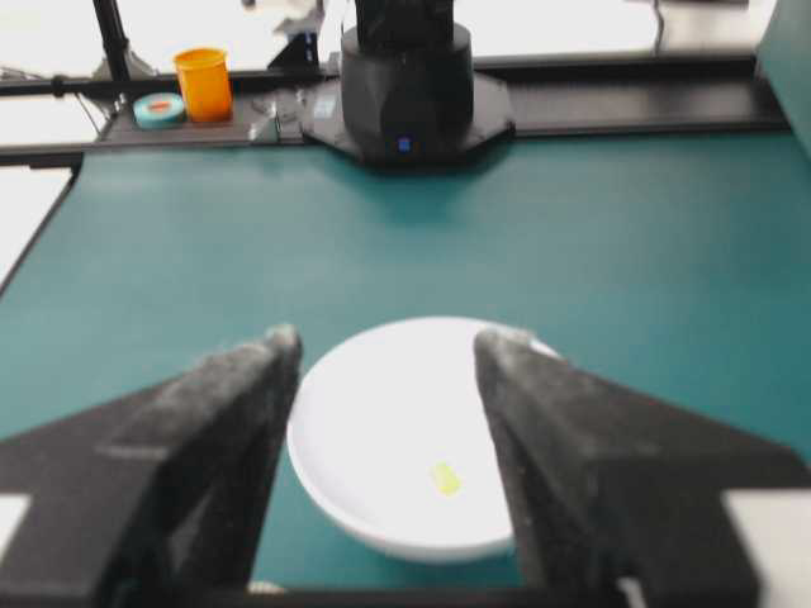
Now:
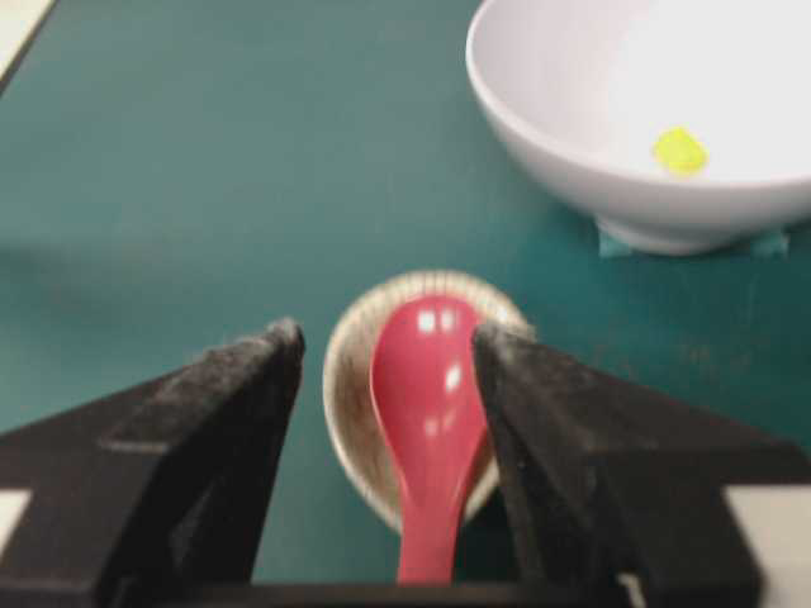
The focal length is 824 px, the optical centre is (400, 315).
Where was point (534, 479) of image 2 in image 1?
on the gripper
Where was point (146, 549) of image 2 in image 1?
on the gripper
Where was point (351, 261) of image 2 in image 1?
hidden
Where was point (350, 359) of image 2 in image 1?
out of view
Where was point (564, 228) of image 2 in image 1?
hidden
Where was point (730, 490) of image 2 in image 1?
on the gripper
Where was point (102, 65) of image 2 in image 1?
[33, 363]
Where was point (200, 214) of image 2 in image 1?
hidden
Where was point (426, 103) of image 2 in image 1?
hidden
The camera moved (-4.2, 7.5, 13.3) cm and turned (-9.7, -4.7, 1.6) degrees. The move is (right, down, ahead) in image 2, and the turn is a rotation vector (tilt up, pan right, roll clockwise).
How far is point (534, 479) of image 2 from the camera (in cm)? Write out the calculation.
In image 1: it moves with the camera, so can't triangulate
Depth by eye ≈ 12.7 cm
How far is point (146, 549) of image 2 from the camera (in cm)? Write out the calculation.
In image 1: it moves with the camera, so can't triangulate
Depth by eye ≈ 8.6 cm
